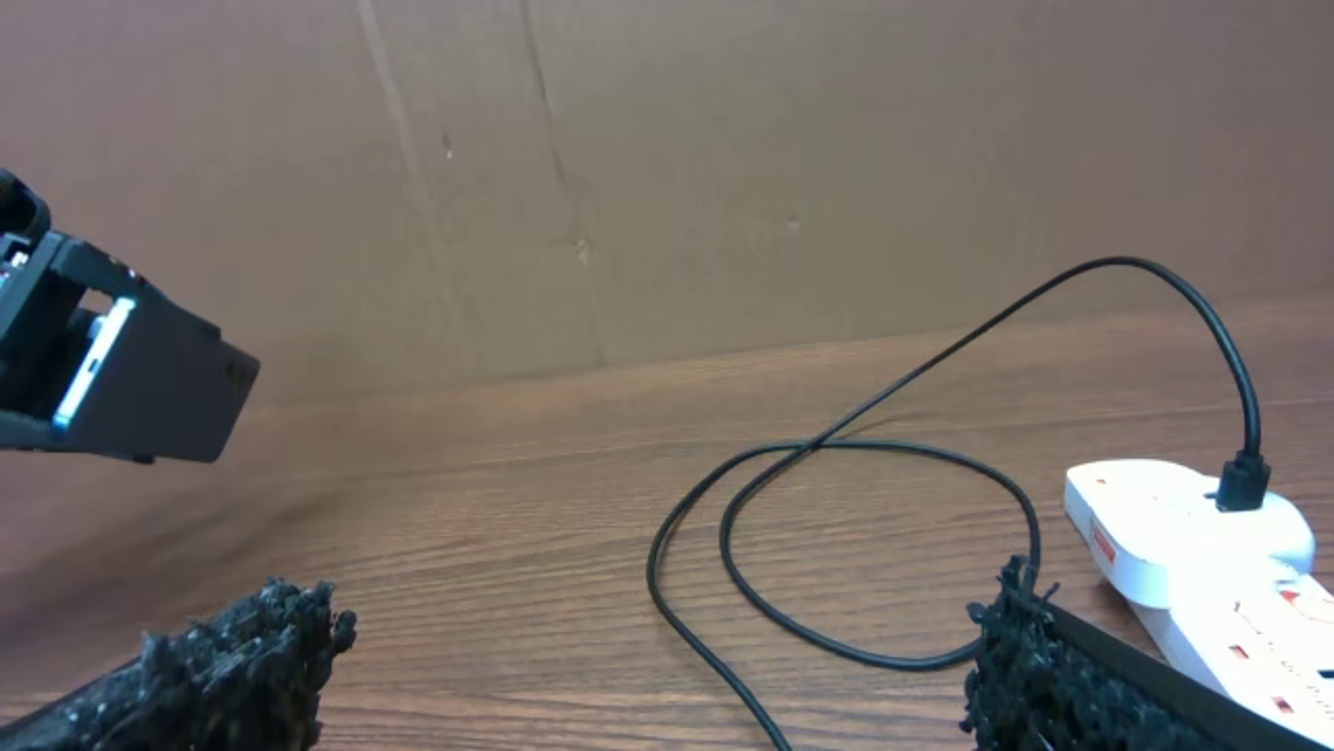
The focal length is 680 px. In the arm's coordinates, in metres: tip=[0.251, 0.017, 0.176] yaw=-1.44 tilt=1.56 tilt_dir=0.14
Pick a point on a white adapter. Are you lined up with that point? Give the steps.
White adapter: pixel (1205, 566)
Where the gripper would land, going straight down: below the picture
Offset right in the picture ≈ 0.188 m
Offset up in the picture ≈ 0.135 m
Picture right, in the arm's axes = (cos(yaw), sin(yaw)) = (cos(-1.44), sin(-1.44)) = (0.130, -0.991)
Picture up, in the arm's axes = (-sin(yaw), cos(yaw)) = (0.991, 0.130)
Move = offset right * picture right + offset up * picture up = 0.188 * (0.130, -0.991) + 0.135 * (0.991, 0.130) = (0.158, -0.169) m
Target = tip + move = (0.251, 0.017) + (0.158, -0.169) = (0.409, -0.152) m
Length of the move = sqrt(0.158^2 + (-0.169)^2) = 0.231 m
Lined up (within 0.02 m)? 0.231 >= 0.02, so no
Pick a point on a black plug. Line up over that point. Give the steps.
Black plug: pixel (1243, 482)
Where the gripper would land, going straight down: below the picture
Offset right in the picture ≈ 0.209 m
Offset up in the picture ≈ 0.150 m
Picture right, in the arm's axes = (cos(yaw), sin(yaw)) = (cos(-1.44), sin(-1.44)) = (0.130, -0.991)
Picture up, in the arm's axes = (-sin(yaw), cos(yaw)) = (0.991, 0.130)
Move = offset right * picture right + offset up * picture up = 0.209 * (0.130, -0.991) + 0.150 * (0.991, 0.130) = (0.176, -0.188) m
Target = tip + move = (0.251, 0.017) + (0.176, -0.188) = (0.427, -0.171) m
Length of the move = sqrt(0.176^2 + (-0.188)^2) = 0.258 m
Lined up to begin with (within 0.02 m)? 0.258 >= 0.02, so no
